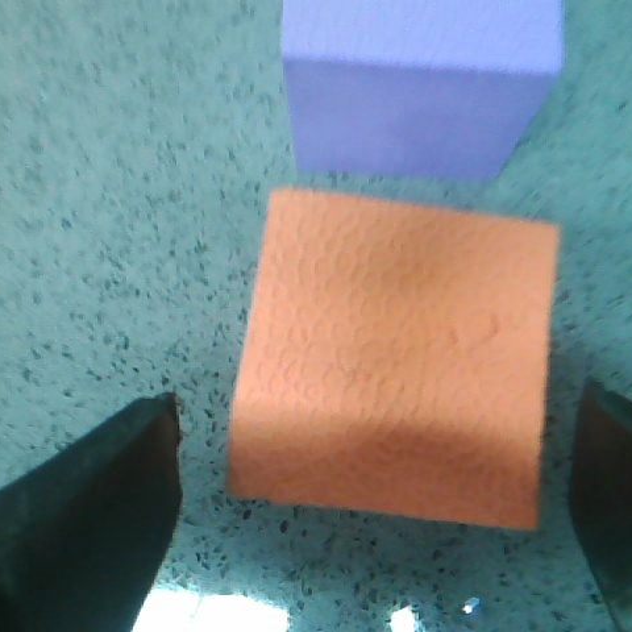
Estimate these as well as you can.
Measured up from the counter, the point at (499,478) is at 6.1 centimetres.
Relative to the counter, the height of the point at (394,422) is 6.1 centimetres.
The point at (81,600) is 10.2 centimetres above the counter.
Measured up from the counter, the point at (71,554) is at 10.5 centimetres.
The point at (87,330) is 0.0 centimetres above the counter.
